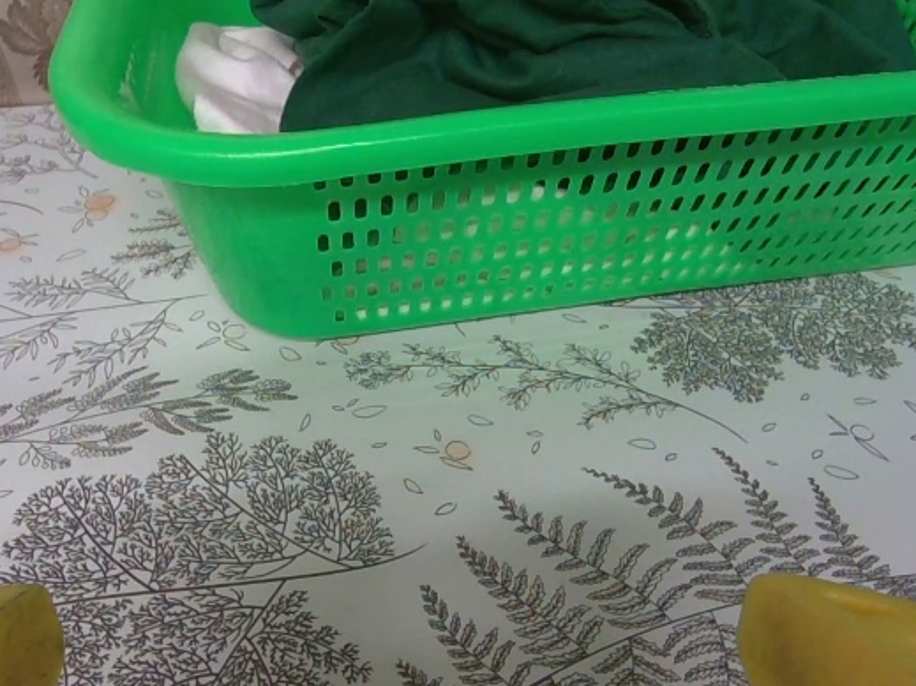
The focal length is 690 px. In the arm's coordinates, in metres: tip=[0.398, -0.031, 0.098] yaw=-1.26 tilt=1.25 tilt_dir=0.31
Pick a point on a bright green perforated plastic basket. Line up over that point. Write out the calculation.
Bright green perforated plastic basket: pixel (616, 191)
Where the gripper would land: below the picture
Error right in the picture ≈ 0.065 m
Error up in the picture ≈ 0.134 m
Picture right, in the arm's axes = (cos(yaw), sin(yaw)) = (cos(-1.26), sin(-1.26)) = (0.306, -0.952)
Picture up, in the arm's axes = (-sin(yaw), cos(yaw)) = (0.952, 0.306)
Move = error right × picture right + error up × picture up = 0.065 × (0.306, -0.952) + 0.134 × (0.952, 0.306) = (0.147, -0.021) m
Target = tip + move = (0.398, -0.031) + (0.147, -0.021) = (0.545, -0.052) m
Distance to move = √(0.147² + (-0.021)²) = 0.148 m
Lined up before moving (within 0.02 m)? 0.148 ≥ 0.02, so no
